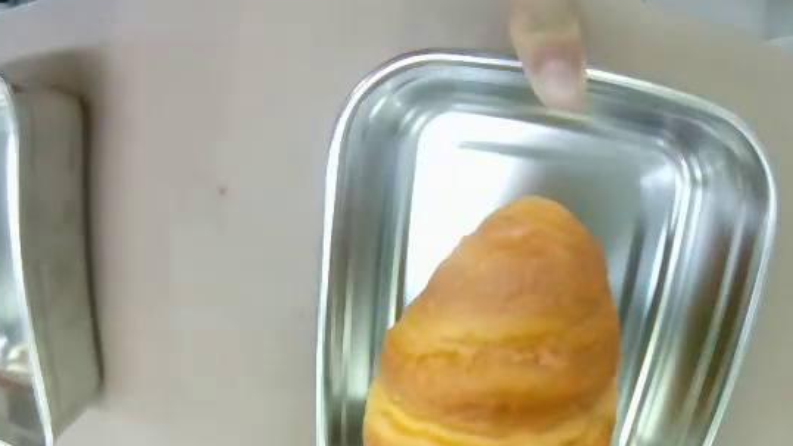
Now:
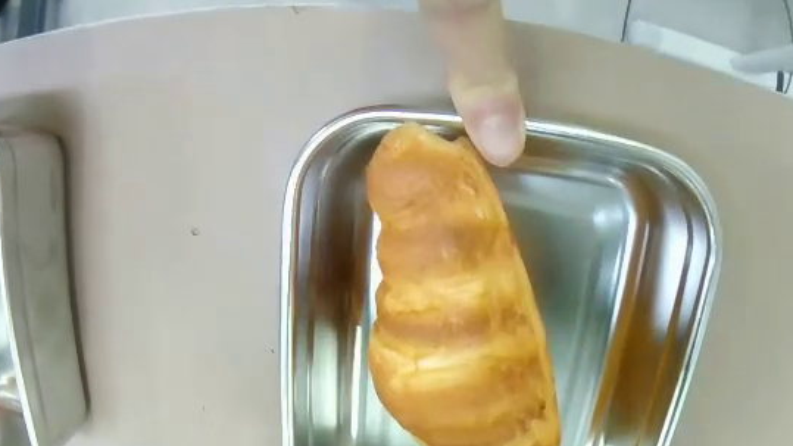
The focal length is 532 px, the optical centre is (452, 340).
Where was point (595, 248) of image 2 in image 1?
[638, 218]
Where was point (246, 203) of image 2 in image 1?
[278, 162]
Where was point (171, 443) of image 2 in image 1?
[190, 417]
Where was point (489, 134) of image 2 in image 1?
[548, 78]
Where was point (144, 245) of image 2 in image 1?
[168, 206]
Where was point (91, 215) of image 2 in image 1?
[111, 177]
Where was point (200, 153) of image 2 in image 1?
[230, 110]
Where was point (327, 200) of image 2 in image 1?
[371, 153]
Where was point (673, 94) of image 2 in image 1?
[720, 61]
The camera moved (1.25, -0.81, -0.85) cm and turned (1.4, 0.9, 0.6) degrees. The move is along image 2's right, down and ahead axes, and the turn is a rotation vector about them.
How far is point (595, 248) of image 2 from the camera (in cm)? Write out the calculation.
Match in image 1: (638, 218)
Lens distortion: too large to triangulate
Depth by eye ≈ 19.4 cm
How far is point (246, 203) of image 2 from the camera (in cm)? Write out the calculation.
Match in image 1: (278, 162)
Lens distortion: too large to triangulate
Depth by eye ≈ 19.9 cm
